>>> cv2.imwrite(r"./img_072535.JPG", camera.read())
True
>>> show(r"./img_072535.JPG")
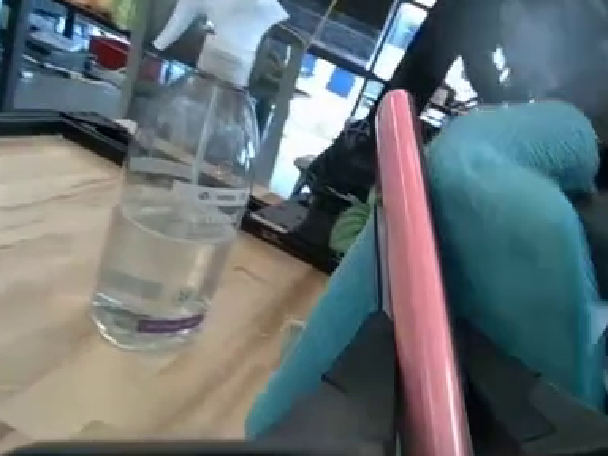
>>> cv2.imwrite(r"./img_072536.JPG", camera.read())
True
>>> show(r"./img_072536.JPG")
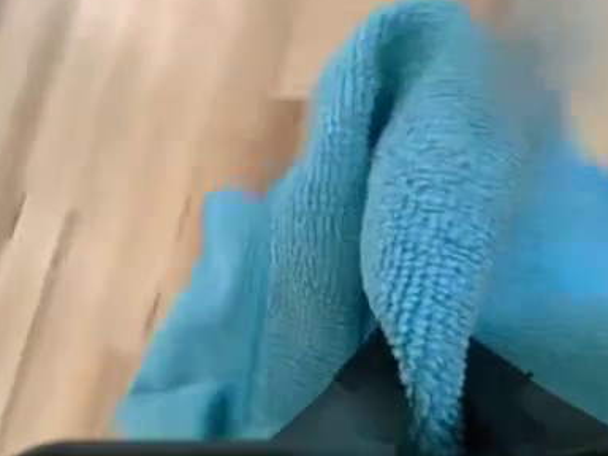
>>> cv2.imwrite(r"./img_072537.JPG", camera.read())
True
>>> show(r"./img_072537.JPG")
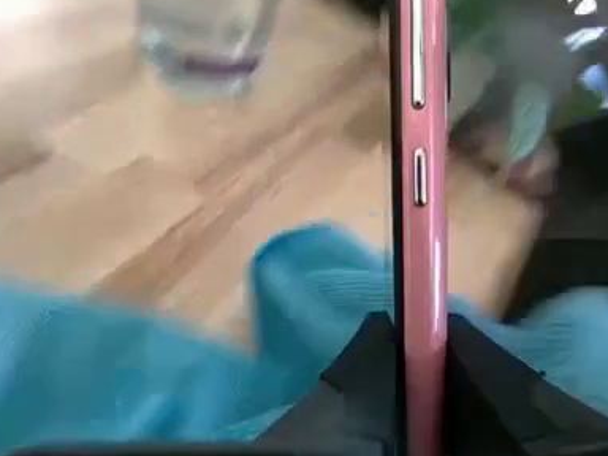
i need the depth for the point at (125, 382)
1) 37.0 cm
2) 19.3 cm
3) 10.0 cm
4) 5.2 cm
2) 19.3 cm

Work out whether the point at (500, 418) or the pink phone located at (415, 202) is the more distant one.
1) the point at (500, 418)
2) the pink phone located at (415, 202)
2) the pink phone located at (415, 202)

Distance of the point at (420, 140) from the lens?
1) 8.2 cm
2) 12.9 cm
1) 8.2 cm

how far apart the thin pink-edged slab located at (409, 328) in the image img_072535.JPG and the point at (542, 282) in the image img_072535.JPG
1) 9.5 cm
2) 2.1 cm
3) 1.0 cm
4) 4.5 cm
4) 4.5 cm

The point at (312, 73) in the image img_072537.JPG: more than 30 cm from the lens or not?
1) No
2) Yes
2) Yes

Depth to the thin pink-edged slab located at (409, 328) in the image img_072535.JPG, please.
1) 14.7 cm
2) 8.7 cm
2) 8.7 cm

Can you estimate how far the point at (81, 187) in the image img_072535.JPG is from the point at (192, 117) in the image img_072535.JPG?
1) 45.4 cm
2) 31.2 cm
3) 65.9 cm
2) 31.2 cm

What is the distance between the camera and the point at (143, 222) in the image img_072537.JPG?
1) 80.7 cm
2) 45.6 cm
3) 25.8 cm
3) 25.8 cm

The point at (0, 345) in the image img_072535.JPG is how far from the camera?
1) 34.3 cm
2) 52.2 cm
1) 34.3 cm

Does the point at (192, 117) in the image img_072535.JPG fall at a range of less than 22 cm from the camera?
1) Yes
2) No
2) No

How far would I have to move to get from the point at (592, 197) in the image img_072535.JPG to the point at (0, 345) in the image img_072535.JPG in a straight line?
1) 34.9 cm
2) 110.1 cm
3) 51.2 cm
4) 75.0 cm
1) 34.9 cm

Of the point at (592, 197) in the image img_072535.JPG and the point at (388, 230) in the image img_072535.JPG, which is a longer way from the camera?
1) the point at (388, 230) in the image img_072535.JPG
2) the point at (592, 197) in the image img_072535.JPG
2) the point at (592, 197) in the image img_072535.JPG

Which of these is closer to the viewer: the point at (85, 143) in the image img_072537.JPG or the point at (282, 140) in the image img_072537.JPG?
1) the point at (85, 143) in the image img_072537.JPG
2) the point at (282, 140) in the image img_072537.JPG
1) the point at (85, 143) in the image img_072537.JPG

